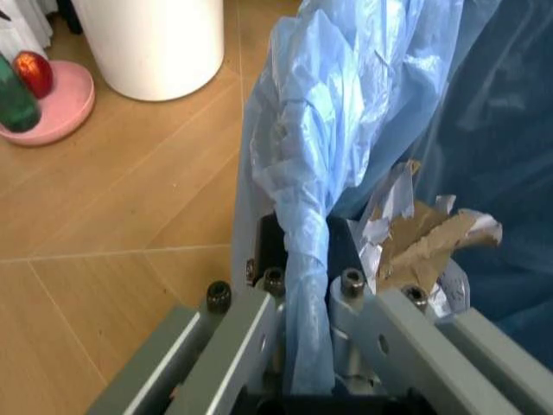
Please verify whether the lens is less than 110 cm from point x=123, y=88. Yes or no? Answer: Yes
How far apart, point to point, are point x=442, y=47 and point x=123, y=88? Answer: 72.8 cm
Assess if point x=402, y=198 is at a larger distance from the camera than point x=309, y=137. Yes or no? Answer: Yes
At what distance from the camera does point x=442, y=47 appear? Answer: 13.3 cm
What's the depth to point x=295, y=204? Answer: 9.1 cm
For this image, determine the depth of point x=36, y=90. Answer: 64.1 cm
